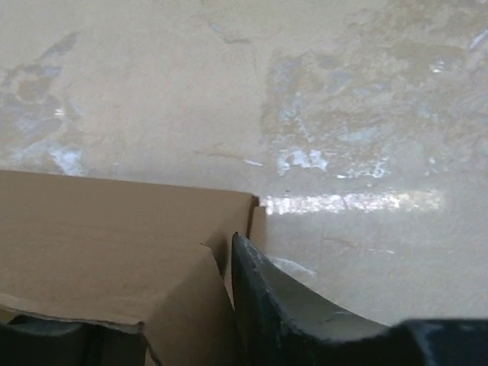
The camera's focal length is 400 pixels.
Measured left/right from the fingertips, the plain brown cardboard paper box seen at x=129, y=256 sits 1.8 cm to the left.
